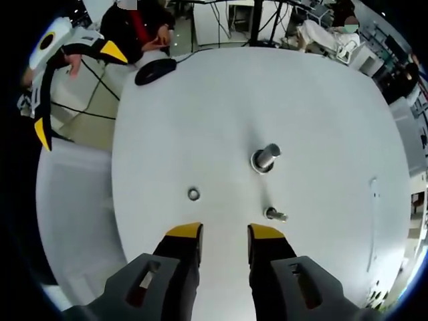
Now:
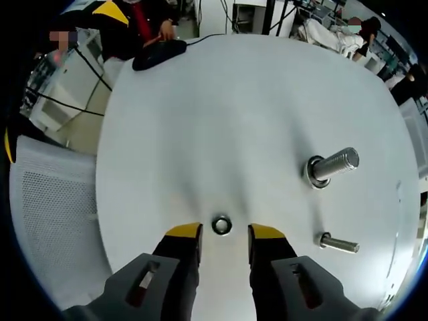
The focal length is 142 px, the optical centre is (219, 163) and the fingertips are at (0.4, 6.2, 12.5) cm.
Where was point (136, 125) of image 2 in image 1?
[140, 131]
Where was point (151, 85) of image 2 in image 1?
[150, 99]
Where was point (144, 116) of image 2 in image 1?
[146, 124]
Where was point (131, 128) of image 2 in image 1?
[137, 134]
